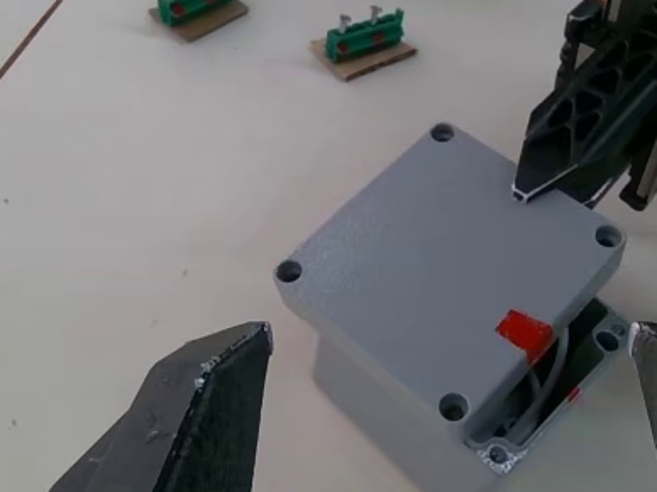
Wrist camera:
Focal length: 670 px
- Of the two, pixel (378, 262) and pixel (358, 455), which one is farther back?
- Comparing pixel (358, 455) and pixel (378, 262), the more distant object is pixel (358, 455).
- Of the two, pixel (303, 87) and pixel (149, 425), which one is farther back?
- Comparing pixel (149, 425) and pixel (303, 87), the more distant object is pixel (303, 87).
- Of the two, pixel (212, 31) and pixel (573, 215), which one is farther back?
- Comparing pixel (573, 215) and pixel (212, 31), the more distant object is pixel (212, 31).
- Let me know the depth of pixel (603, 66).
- The camera depth at pixel (603, 66) is 21.0 cm.
